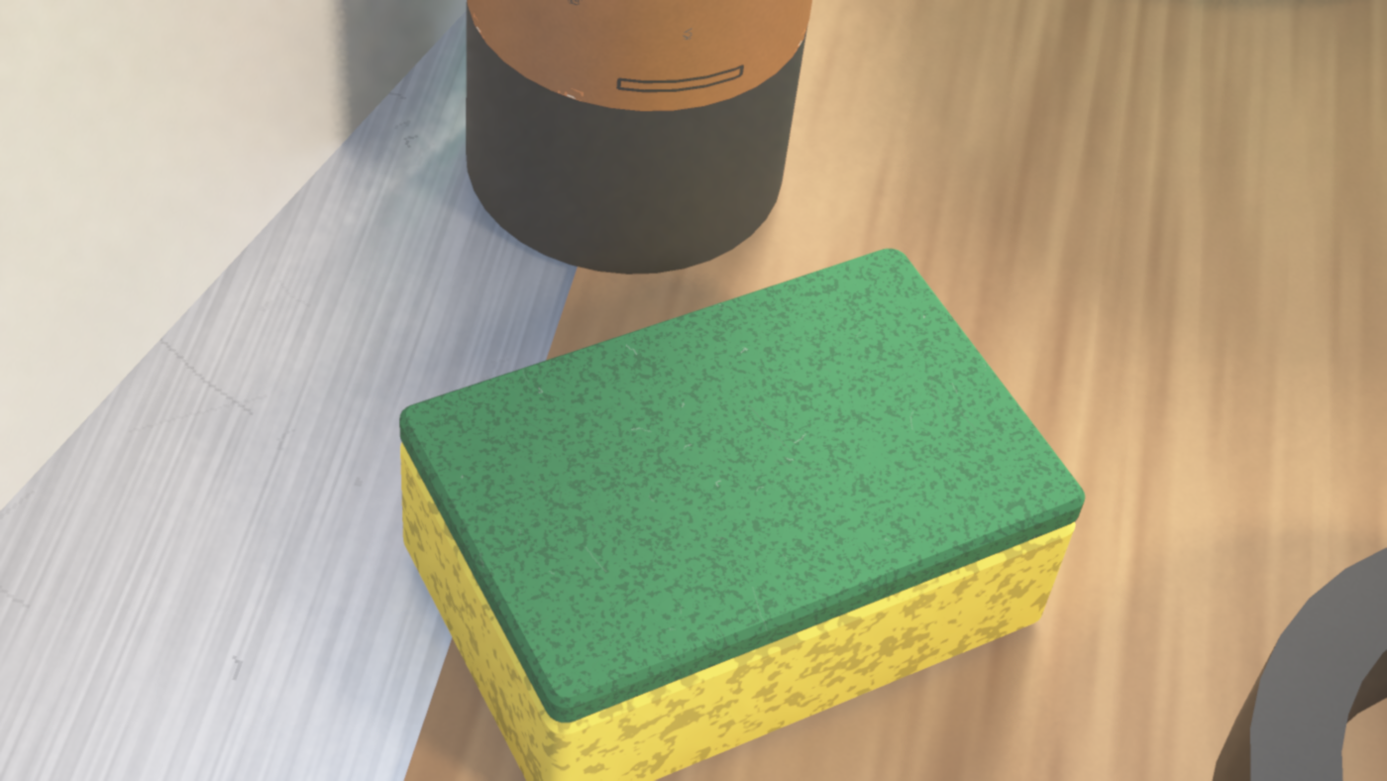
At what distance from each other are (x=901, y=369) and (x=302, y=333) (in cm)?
10.8

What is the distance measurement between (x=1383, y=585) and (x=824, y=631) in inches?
3.45

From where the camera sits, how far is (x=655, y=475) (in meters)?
0.32

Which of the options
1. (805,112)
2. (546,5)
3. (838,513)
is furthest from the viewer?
(805,112)

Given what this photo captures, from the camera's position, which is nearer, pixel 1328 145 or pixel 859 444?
pixel 859 444

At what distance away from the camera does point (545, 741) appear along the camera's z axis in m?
0.30

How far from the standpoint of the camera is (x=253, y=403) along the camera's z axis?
14.35 inches

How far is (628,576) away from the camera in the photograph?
0.30 m

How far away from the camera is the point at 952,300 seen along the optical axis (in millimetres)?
391

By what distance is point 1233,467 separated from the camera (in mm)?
371

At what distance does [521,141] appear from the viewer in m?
0.37

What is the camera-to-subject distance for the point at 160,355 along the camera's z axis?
0.37 metres

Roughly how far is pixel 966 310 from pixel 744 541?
96 millimetres

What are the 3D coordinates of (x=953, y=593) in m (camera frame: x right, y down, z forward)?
(0.039, 0.030, 0.322)

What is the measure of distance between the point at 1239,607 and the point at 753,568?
0.305 feet

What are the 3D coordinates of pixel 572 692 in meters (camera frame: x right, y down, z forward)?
(-0.016, 0.041, 0.292)

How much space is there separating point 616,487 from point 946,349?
59mm

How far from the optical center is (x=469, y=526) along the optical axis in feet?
1.01

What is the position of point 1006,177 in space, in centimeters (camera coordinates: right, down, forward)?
(6.0, -4.1, 41.3)

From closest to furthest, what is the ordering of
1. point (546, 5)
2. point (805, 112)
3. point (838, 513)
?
point (838, 513) → point (546, 5) → point (805, 112)

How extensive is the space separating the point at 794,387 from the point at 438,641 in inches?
2.70

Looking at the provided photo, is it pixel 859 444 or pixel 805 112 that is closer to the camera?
pixel 859 444
